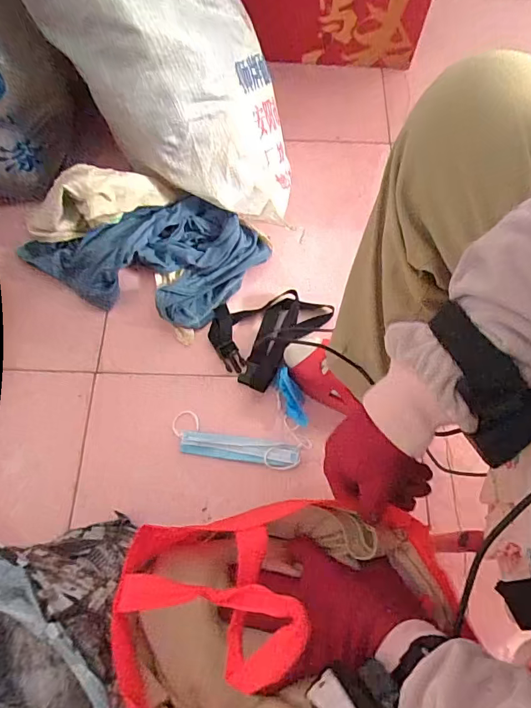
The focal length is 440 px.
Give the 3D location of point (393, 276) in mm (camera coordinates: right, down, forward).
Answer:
(123, -74, 427)

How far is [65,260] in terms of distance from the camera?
714 millimetres

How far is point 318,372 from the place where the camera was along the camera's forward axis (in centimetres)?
65.6

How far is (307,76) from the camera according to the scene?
102.2 centimetres

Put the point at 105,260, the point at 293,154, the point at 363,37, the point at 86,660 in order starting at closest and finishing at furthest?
1. the point at 86,660
2. the point at 105,260
3. the point at 293,154
4. the point at 363,37

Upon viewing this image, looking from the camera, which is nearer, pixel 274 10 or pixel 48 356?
pixel 48 356

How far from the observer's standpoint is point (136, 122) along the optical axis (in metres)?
0.63

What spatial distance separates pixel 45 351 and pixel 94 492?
251mm

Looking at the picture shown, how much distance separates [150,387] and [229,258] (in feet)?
0.82

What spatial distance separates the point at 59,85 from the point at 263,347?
515 millimetres

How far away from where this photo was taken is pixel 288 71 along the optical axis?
1017 mm

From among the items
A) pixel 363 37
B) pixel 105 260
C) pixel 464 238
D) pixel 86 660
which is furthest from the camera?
pixel 363 37

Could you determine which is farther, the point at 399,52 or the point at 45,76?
the point at 399,52

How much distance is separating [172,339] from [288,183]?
1.038ft

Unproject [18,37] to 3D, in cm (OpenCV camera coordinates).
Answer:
(-34.4, -44.0, 63.5)

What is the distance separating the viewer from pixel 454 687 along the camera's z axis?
0.22 metres

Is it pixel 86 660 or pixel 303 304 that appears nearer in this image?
pixel 86 660

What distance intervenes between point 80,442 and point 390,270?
49.9 centimetres

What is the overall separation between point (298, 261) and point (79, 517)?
0.53m

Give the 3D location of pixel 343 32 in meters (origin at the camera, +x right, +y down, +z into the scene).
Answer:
(0.162, -0.671, 0.946)

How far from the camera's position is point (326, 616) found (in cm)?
33.5

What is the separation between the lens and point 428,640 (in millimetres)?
274

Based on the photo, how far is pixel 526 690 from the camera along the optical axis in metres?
0.22
